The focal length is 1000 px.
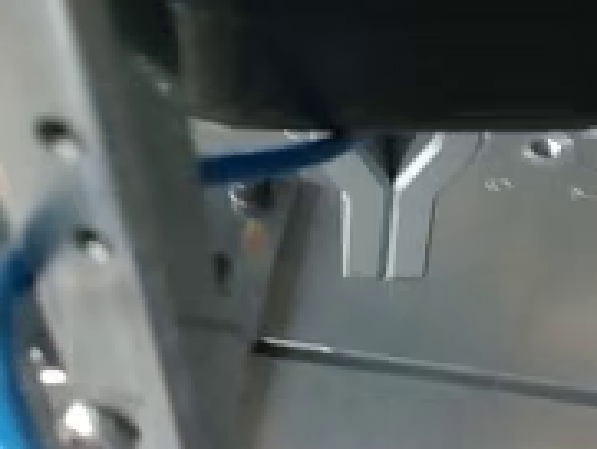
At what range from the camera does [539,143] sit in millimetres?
248

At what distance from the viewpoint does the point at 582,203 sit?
23.4 cm

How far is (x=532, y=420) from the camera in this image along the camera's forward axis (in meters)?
0.198

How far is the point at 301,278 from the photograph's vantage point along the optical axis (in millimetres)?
222

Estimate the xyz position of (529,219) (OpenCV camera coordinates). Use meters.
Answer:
(0.053, -0.001, 0.231)

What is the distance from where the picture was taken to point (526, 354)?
0.681ft

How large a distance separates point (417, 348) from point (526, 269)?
0.107ft

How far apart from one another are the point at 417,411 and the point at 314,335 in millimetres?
27

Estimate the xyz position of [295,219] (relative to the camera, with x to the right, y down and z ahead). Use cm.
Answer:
(-0.1, -0.1, 23.4)

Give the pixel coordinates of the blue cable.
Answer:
(275, 163)

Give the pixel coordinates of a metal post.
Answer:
(77,179)

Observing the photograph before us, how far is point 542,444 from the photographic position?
0.194m

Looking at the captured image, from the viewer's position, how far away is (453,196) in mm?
237

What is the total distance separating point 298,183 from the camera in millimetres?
241
